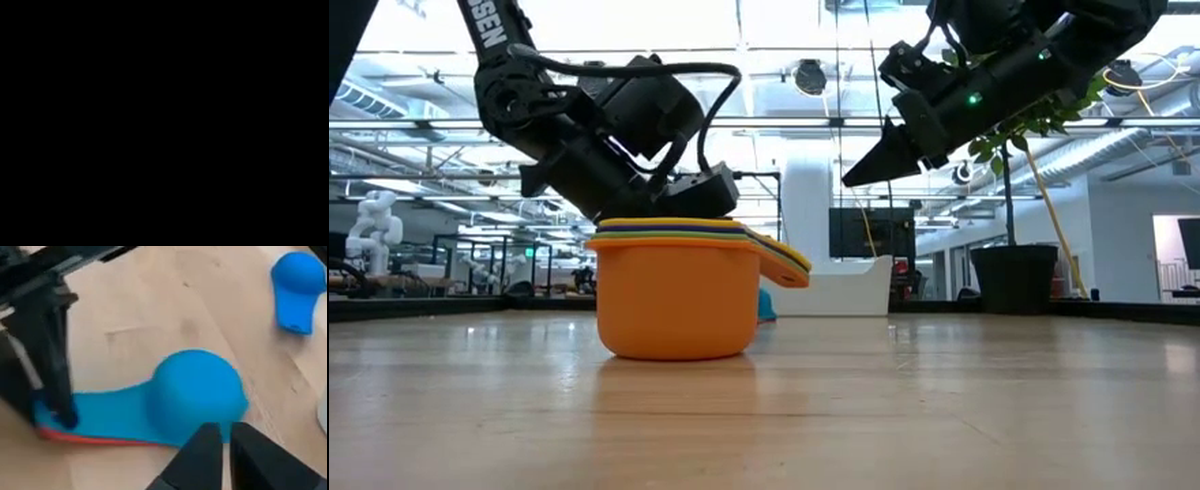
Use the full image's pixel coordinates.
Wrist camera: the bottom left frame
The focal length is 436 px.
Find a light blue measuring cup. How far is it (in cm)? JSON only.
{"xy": [199, 385], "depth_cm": 26.3}
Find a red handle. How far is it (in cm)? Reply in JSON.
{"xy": [102, 440], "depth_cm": 26.1}
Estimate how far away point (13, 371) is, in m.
0.25
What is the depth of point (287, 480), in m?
0.07
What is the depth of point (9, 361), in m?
0.25
